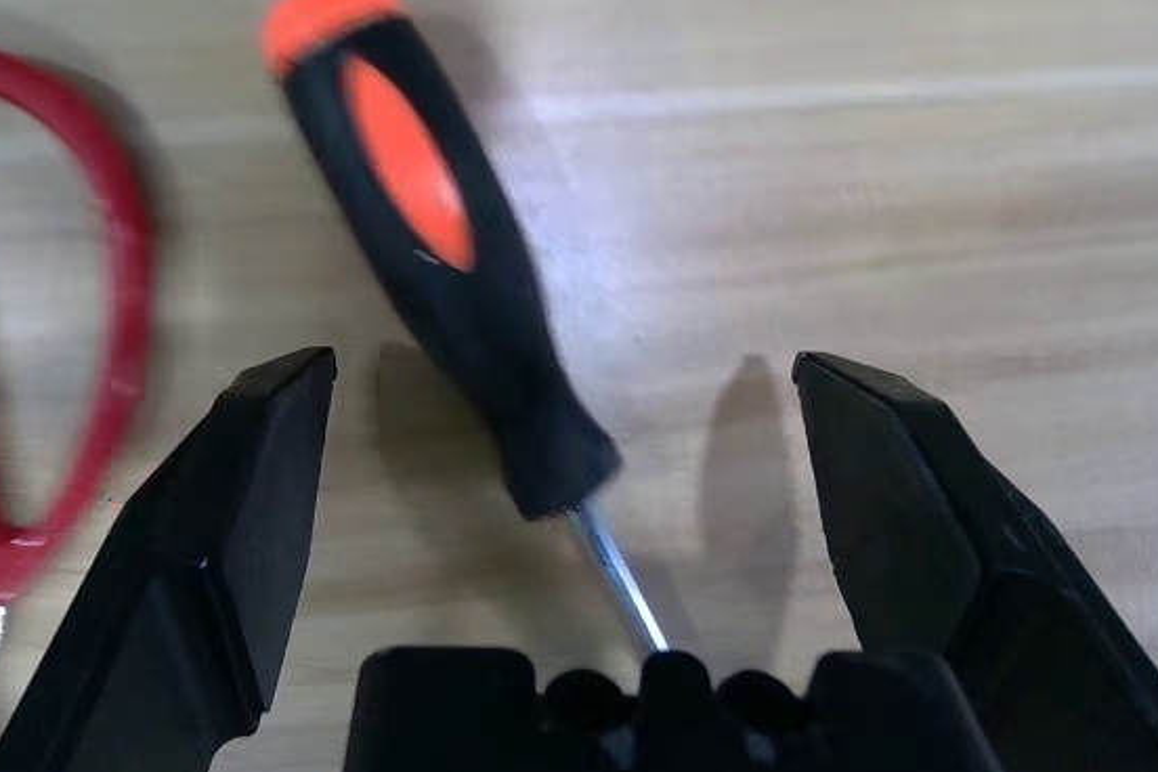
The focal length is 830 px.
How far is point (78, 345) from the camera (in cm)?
13.2
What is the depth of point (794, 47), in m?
0.136
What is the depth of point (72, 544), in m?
0.132
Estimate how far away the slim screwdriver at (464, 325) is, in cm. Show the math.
Physical size ~ 1.9 cm
Endpoints: (422, 347), (539, 287)
Size in pixels = sqrt((539 - 422)**2 + (347 - 287)**2) = 131 px
Distance from the camera = focal length * physical size / size in pixels = 830 * 1.9 / 131 = 12.0 cm
